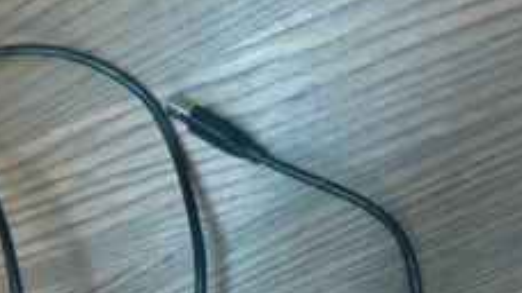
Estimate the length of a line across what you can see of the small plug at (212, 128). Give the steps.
Actual span ≈ 5.0 cm
Endpoints: (168, 104), (264, 157)
Span in pixels = sqrt((264 - 168)^2 + (157 - 104)^2) = 110 px
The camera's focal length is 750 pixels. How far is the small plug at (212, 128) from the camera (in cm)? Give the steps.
Distance = focal length * actual span / span in pixels = 750 * 5.0 / 110 = 34.1 cm
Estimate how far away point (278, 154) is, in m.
0.329
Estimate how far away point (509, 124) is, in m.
0.310
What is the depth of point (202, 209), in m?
0.337
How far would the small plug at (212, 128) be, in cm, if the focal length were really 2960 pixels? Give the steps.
Distance = focal length * actual span / span in pixels = 2960 * 5.0 / 110 = 134.5 cm
